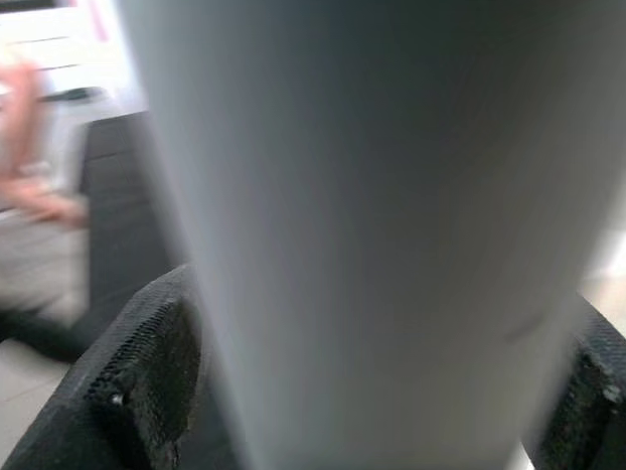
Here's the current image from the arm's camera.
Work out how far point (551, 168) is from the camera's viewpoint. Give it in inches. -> Estimated at 1.7 inches.
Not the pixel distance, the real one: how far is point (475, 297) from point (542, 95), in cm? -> They're about 2.4 centimetres apart.
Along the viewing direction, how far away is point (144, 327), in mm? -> Around 69 millimetres.
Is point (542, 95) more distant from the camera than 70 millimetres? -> no
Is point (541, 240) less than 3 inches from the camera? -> yes
